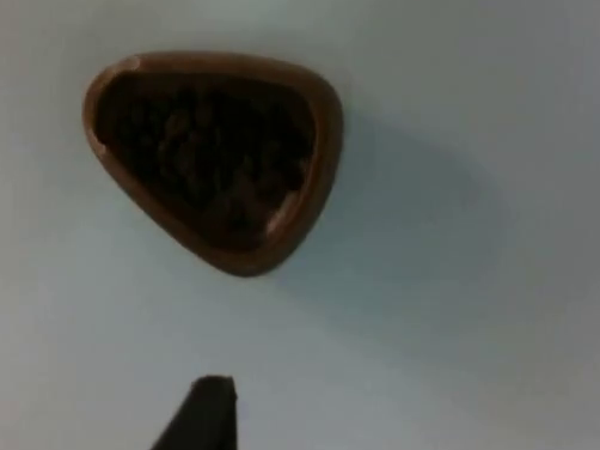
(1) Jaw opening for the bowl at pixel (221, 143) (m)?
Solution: 0.090 m
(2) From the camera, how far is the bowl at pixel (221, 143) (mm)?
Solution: 257 mm
